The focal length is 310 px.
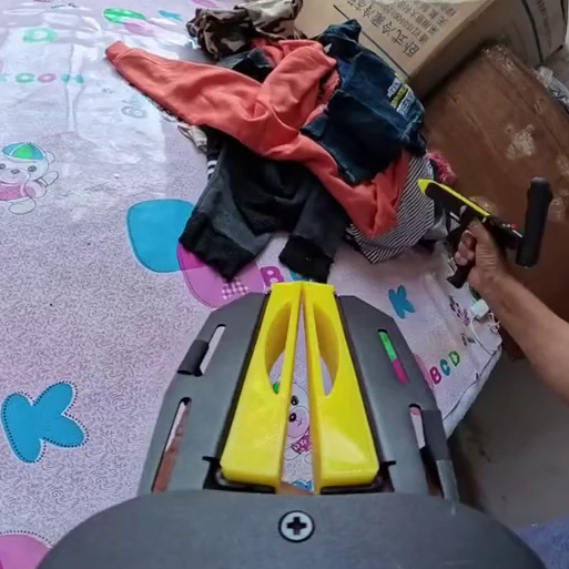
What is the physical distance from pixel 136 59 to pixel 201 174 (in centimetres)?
42.8

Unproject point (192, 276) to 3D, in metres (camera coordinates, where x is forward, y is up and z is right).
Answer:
(0.534, 0.014, -0.162)

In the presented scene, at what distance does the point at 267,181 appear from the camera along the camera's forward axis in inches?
27.48

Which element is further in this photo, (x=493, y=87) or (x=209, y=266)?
(x=493, y=87)

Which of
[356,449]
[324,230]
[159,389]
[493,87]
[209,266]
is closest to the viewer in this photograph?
[356,449]

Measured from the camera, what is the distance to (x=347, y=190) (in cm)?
73.2

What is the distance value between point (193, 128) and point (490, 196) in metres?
1.225

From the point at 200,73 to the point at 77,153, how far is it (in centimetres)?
40.9

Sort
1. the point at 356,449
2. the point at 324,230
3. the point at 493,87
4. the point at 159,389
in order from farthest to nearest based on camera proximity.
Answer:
the point at 493,87
the point at 324,230
the point at 159,389
the point at 356,449

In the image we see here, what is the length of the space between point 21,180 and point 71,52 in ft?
1.631

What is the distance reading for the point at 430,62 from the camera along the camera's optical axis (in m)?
1.105

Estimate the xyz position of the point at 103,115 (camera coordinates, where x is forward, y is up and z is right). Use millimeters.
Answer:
(571, 376, -402)

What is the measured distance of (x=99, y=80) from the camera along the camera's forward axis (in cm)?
60.5

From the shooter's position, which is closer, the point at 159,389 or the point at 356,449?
the point at 356,449

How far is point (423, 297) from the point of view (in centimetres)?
95.7

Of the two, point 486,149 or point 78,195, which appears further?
point 486,149

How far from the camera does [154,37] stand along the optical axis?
81.5cm

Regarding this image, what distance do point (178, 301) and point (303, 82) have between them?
65.2 centimetres

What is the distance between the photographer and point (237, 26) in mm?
820

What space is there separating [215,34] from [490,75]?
1155mm

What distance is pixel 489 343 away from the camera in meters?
1.108

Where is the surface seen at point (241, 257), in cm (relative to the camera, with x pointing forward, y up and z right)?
(59.9, 5.2, -8.4)

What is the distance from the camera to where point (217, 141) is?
27.13 inches
